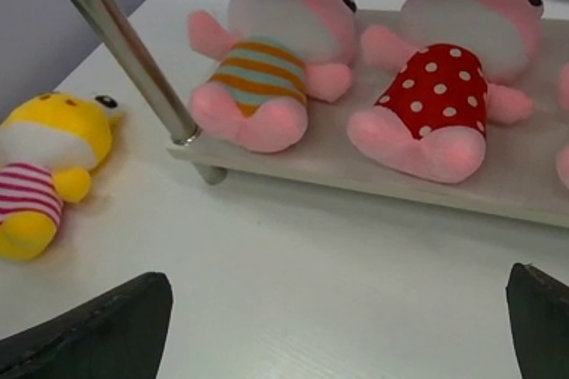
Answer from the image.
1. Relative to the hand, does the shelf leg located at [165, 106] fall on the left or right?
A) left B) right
A
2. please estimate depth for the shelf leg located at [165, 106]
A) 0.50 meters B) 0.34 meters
A
